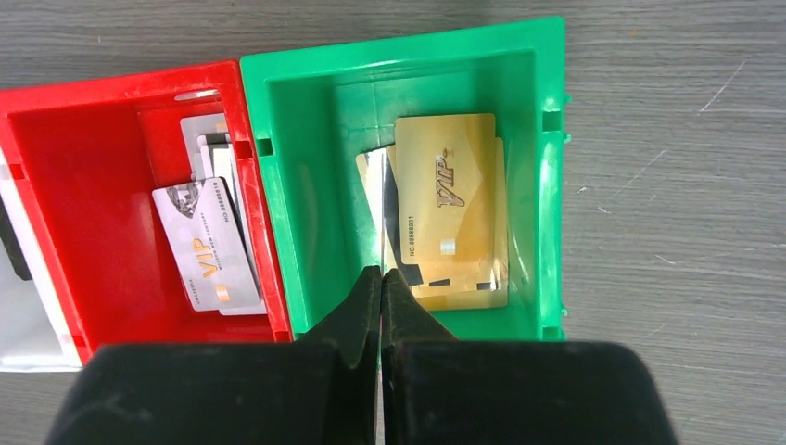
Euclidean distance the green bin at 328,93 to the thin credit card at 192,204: 10.7 centimetres
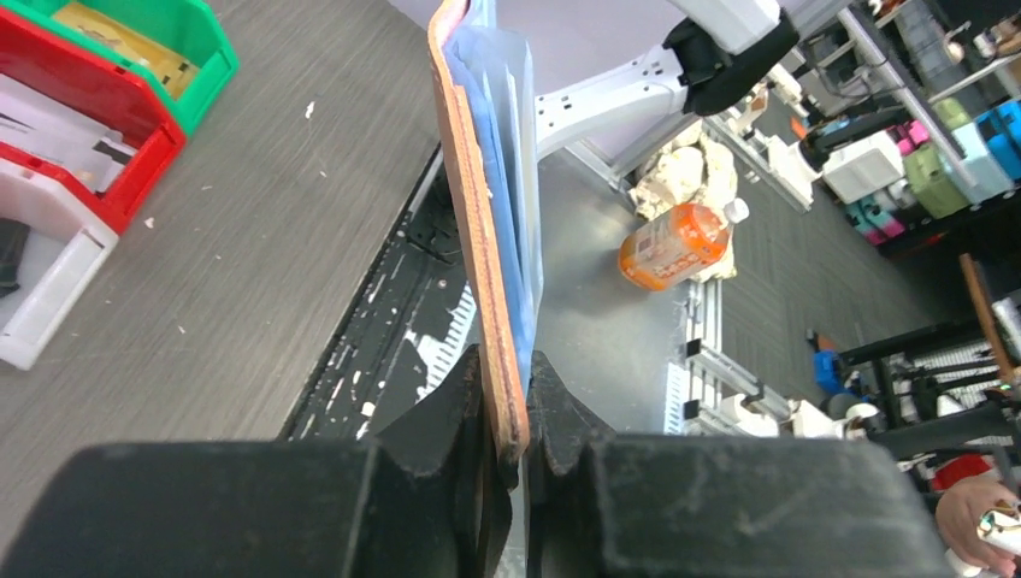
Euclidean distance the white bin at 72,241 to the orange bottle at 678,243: 67.3 centimetres
